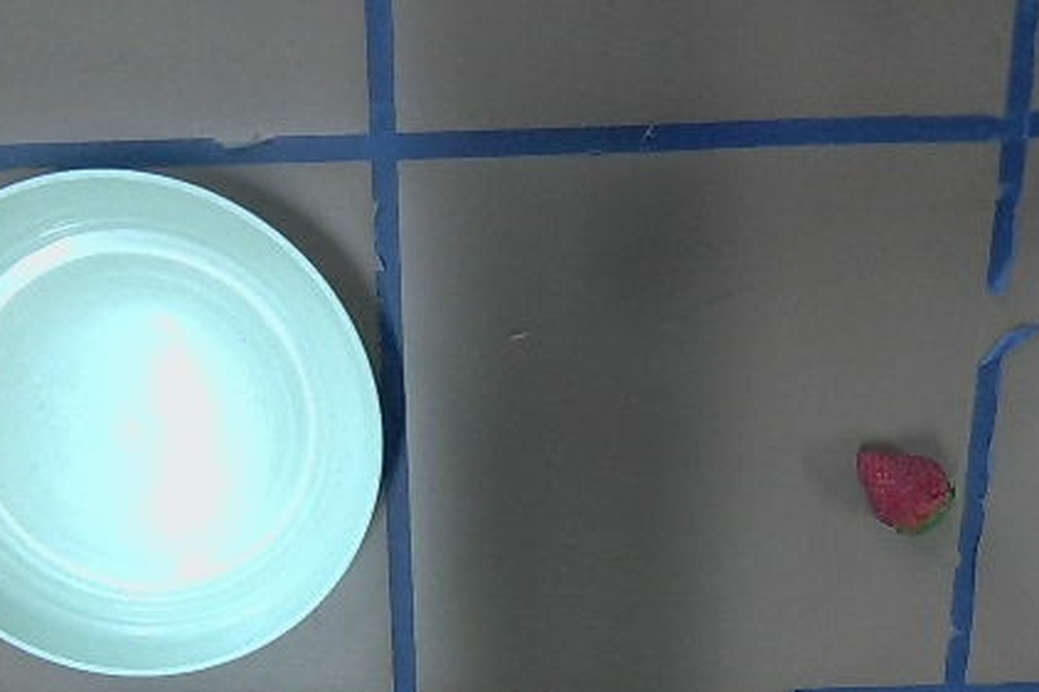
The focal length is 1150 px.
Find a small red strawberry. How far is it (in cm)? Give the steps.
Position in the image: (912, 493)
Edge pixels: (862, 485), (952, 501)
Size in the image = √((952 - 862)² + (501 - 485)²) = 91 px
True size ≈ 3.4 cm
Distance from the camera = focal length × true size / size in the image = 1150 × 3.4 / 91 = 43.0 cm
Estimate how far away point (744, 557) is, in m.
0.48
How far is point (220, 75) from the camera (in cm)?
42.7
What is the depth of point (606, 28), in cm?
42.4
